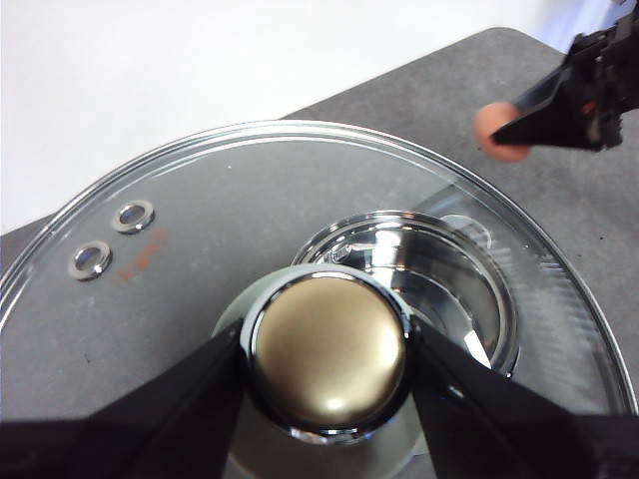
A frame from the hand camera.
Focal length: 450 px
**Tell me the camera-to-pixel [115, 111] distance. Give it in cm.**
I'd estimate 69 cm.

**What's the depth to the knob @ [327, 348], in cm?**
Maybe 11 cm.

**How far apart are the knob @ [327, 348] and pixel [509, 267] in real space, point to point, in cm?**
Looks like 17 cm.

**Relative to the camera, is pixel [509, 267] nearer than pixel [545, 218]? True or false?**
true

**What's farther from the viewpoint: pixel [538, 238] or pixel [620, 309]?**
Pixel [620, 309], it's more distant.

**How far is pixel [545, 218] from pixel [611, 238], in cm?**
They're about 9 cm apart.

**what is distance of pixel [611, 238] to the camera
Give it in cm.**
68 cm, roughly.

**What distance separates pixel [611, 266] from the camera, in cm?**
It's 65 cm away.

